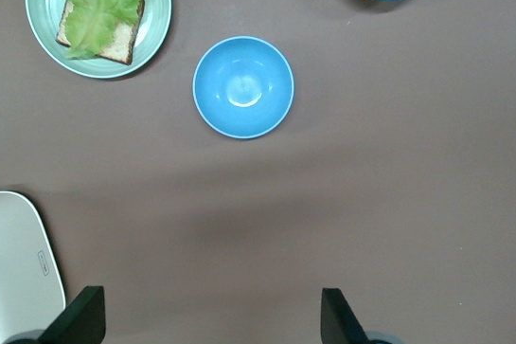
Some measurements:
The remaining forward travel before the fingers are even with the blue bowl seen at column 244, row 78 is 37 centimeters.
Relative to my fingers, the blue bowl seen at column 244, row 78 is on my right.
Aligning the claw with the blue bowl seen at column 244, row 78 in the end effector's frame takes 2 centimeters to the right and 14 centimeters up.
